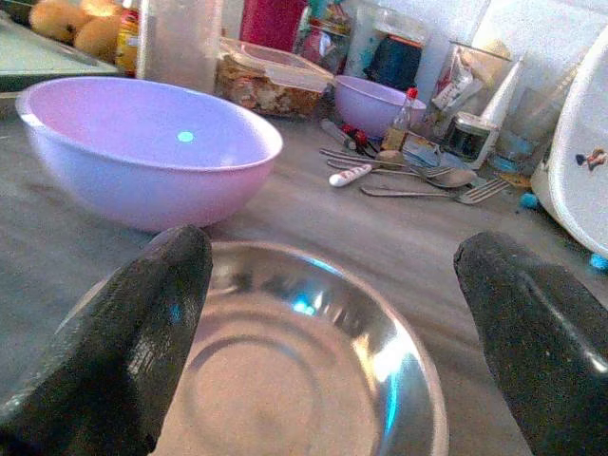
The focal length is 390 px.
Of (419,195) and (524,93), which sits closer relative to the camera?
(419,195)

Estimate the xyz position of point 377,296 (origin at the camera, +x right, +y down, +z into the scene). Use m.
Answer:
(0.038, 0.038, 0.196)

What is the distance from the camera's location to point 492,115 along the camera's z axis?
573 mm

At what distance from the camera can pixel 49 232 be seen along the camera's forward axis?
0.212 metres

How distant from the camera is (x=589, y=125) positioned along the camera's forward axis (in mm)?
386

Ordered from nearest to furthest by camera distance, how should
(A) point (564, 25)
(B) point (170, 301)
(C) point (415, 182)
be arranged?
(B) point (170, 301) → (C) point (415, 182) → (A) point (564, 25)

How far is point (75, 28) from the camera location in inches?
18.81

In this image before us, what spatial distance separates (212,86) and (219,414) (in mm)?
359

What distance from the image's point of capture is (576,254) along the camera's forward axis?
0.396m

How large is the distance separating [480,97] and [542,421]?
1.995ft

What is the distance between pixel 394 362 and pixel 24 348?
0.518 feet

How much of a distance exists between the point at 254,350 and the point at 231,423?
1.40 inches

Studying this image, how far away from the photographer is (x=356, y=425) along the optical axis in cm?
15.7

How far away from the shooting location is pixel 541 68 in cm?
57.6

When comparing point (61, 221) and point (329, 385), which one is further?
point (61, 221)

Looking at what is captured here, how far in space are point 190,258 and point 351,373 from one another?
12.4 cm

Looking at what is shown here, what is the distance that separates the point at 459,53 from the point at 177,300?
0.635 meters

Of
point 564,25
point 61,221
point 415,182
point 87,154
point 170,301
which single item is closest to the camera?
point 170,301

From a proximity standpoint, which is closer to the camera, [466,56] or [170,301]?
[170,301]

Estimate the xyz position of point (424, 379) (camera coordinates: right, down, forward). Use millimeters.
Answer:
(53, 70, 169)

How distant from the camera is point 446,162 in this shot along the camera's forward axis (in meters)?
0.513

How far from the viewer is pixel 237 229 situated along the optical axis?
26.5 centimetres

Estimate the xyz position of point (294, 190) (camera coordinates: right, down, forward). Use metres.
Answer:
(-0.009, -0.030, 0.347)
